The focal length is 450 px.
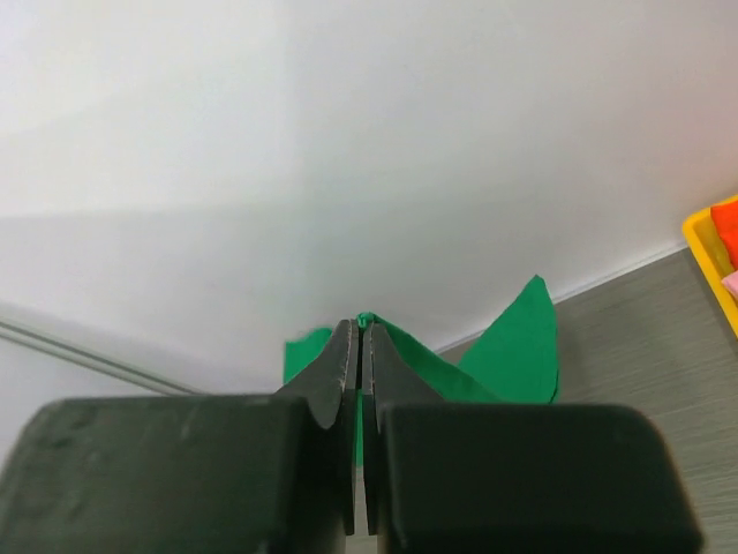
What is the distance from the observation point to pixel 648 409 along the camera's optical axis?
0.524 m

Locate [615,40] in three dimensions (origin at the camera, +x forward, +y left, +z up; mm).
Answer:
(402, -220, 212)

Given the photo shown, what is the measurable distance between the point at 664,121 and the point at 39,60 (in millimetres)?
630

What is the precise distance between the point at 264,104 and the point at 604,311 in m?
0.513

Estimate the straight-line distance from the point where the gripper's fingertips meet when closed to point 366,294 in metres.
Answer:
0.564

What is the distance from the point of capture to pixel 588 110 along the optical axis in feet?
1.490

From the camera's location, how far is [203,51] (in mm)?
425

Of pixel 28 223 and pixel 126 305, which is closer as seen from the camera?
pixel 28 223

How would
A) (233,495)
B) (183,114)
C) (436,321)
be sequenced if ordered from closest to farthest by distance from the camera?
(233,495) < (183,114) < (436,321)

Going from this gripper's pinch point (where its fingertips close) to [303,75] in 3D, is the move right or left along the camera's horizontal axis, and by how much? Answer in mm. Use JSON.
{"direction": "left", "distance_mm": 63}

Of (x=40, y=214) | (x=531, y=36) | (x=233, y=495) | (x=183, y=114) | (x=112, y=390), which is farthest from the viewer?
(x=112, y=390)

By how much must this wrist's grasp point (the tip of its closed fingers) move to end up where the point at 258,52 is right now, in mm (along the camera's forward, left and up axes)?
(274, 103, 229)

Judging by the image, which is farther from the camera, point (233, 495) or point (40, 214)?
point (40, 214)

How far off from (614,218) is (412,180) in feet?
0.861

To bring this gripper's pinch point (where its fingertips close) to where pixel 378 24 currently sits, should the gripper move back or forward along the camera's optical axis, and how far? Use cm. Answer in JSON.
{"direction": "forward", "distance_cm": 25.0}

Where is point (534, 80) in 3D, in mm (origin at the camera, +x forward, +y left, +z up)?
(433, -158, 189)

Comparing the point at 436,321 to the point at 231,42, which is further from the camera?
the point at 436,321

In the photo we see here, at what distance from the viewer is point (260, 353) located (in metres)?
0.876

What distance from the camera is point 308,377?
3.63 inches

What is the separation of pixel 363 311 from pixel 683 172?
472mm

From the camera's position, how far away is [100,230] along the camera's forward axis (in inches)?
24.72

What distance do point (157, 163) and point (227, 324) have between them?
0.350m

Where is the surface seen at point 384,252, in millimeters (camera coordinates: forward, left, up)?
(634, -19, 34)

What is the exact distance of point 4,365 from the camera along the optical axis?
79.7cm

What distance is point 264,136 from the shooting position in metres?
0.498

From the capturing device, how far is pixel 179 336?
2.767 ft

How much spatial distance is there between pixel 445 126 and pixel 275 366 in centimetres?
61.9
